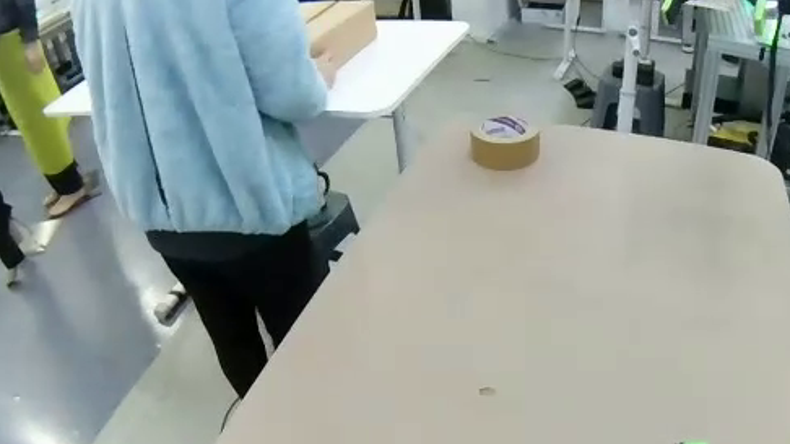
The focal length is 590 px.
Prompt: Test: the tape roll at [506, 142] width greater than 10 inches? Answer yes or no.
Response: no

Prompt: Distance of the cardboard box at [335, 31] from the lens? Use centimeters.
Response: 124.2 centimeters

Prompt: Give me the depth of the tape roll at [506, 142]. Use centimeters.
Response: 85.9 centimeters

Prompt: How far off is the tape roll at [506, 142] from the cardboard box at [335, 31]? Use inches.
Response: 25.7 inches

